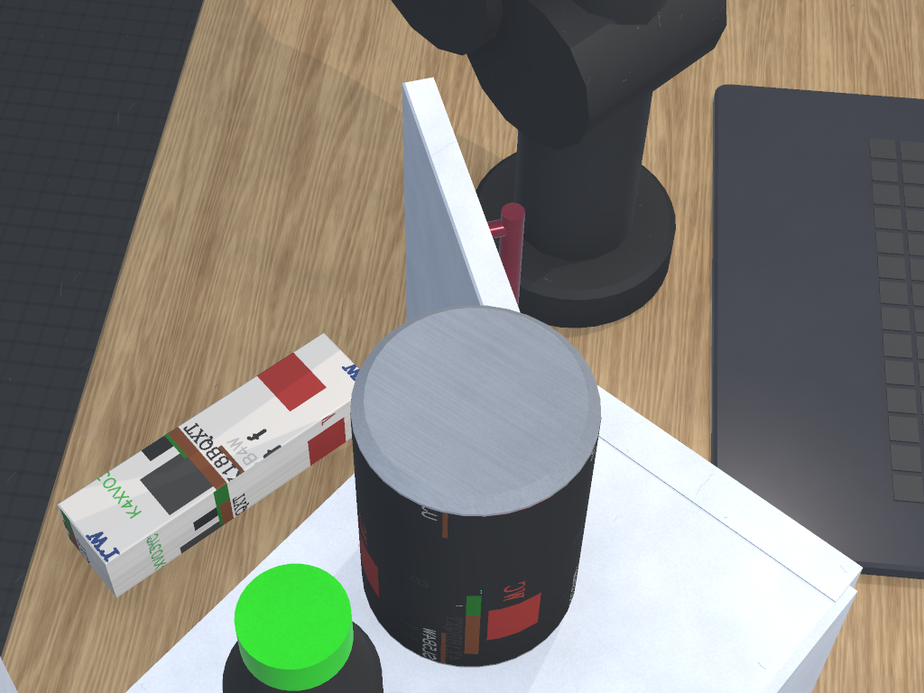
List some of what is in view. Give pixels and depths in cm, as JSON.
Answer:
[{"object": "can", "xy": [473, 481], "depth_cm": 47.1}]

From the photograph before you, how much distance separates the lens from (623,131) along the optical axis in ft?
2.87

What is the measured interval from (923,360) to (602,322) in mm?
184

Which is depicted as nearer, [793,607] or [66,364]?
[793,607]

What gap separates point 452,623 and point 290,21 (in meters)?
0.67

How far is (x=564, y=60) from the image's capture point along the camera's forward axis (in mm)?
800

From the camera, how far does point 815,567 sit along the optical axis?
0.58m

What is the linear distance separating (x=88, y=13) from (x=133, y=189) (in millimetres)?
300

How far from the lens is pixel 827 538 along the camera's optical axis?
87.9cm

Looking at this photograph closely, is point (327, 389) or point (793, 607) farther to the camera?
point (327, 389)

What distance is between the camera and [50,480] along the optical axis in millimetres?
1665

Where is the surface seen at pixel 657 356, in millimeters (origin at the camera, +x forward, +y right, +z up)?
(960, 113, -6)

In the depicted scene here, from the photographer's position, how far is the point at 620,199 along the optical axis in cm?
92.4

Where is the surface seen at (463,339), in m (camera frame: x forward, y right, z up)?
(0.499, 0.000, 0.002)

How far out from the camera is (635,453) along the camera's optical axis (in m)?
0.61

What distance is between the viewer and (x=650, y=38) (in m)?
0.82

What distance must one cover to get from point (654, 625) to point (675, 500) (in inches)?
1.99

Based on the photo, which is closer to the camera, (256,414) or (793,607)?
(793,607)
